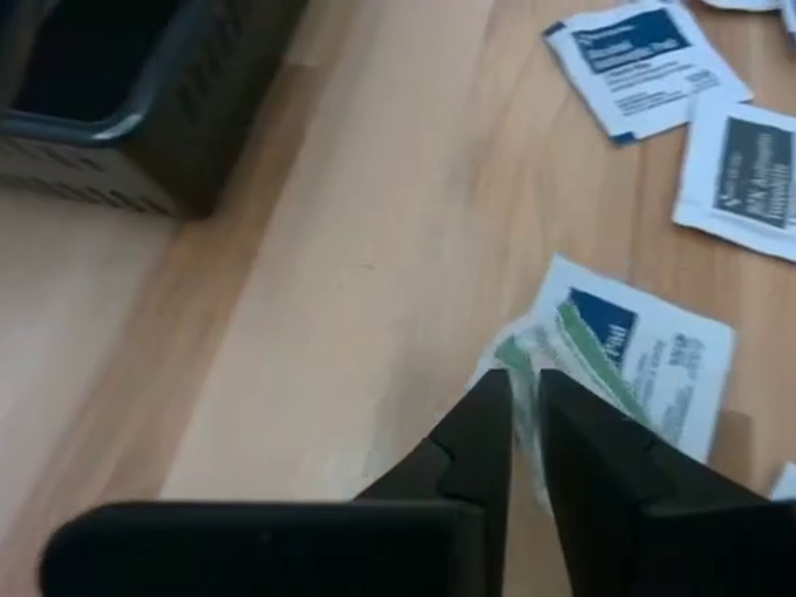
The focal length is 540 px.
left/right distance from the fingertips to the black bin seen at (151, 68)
2.7 in to the left
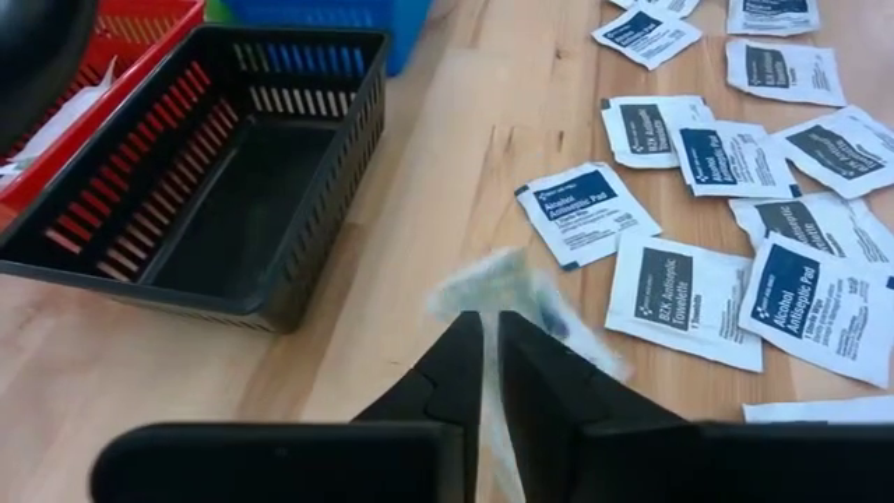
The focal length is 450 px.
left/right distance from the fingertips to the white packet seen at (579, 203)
2.0 in to the right
